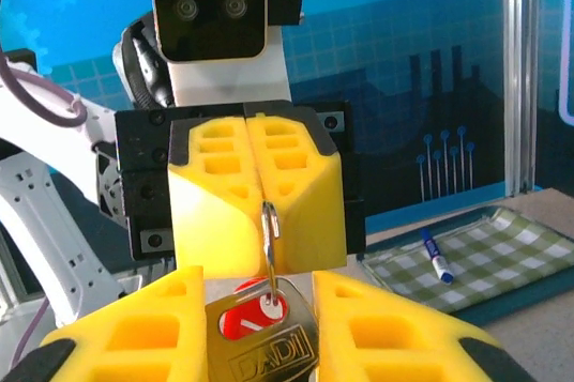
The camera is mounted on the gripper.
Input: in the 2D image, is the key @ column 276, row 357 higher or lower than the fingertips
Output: lower
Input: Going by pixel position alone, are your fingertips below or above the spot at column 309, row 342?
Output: above
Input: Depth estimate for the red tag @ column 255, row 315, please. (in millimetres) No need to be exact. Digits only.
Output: 83
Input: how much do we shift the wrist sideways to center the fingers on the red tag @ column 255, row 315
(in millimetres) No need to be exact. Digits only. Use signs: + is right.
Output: -2
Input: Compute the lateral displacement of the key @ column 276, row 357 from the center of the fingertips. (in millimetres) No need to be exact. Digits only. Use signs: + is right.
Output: 2
